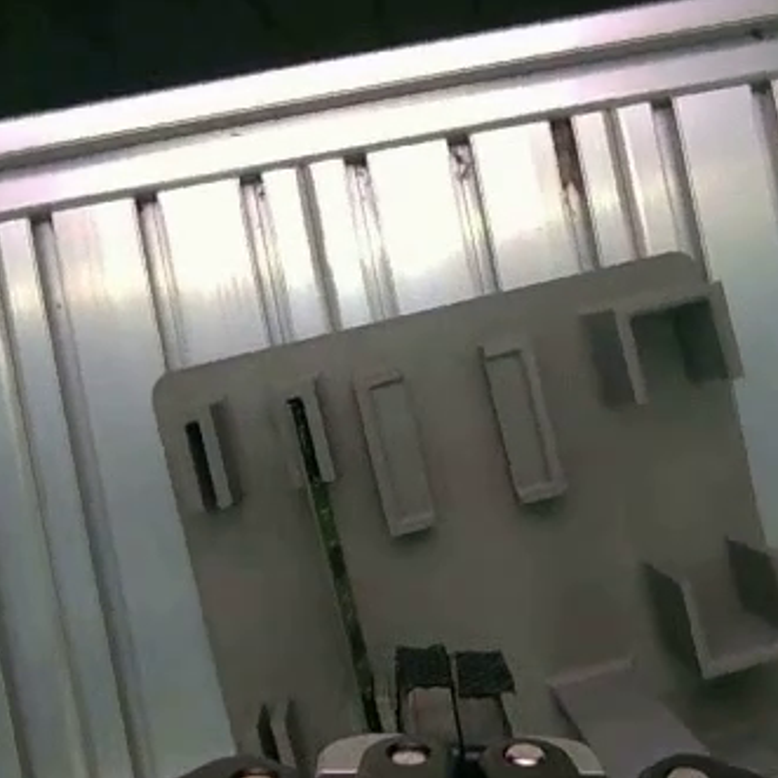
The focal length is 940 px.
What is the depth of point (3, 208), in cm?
34.6
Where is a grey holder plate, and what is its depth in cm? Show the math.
Location: (534, 450)
Edge pixels: (214, 644), (756, 513)
Span in the image = sqrt((756 - 214)^2 + (644 - 513)^2) = 558 px
Actual span: about 20.4 cm
Distance from the camera = focal length * actual span / span in the image = 940 * 20.4 / 558 = 34.4 cm
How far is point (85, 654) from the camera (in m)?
0.34
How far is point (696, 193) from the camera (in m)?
0.36
